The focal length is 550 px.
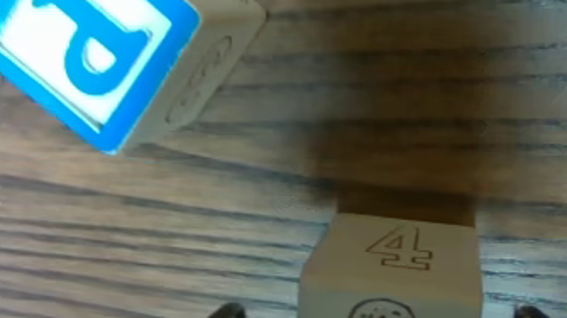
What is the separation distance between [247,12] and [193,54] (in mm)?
17

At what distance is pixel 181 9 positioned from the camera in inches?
3.35

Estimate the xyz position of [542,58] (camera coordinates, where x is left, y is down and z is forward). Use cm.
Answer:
(-5.0, -1.9, 9.8)

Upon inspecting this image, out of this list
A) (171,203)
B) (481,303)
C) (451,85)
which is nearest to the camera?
(481,303)

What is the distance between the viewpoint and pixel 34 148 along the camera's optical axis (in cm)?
13.7

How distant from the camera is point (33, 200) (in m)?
0.141

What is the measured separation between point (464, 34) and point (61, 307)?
11.7cm

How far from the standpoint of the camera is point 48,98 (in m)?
0.096

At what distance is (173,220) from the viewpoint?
0.132 meters

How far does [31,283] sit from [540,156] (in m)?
0.125

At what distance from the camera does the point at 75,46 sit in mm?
92

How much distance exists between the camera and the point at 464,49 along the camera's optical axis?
102 mm

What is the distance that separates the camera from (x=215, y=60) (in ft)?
0.337

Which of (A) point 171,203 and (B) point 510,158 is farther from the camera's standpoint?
(A) point 171,203

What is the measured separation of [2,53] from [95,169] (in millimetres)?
42

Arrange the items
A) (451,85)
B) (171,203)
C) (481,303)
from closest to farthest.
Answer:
(481,303) → (451,85) → (171,203)

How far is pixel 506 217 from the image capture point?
10.8cm

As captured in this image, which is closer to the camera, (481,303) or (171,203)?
(481,303)

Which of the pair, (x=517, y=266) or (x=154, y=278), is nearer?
(x=517, y=266)

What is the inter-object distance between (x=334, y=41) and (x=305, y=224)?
0.132 feet

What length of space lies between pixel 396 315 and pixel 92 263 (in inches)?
3.25

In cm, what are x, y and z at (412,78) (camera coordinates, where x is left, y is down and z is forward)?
(-2.6, -1.6, 10.7)

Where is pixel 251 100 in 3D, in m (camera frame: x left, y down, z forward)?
(0.006, -0.012, 0.118)
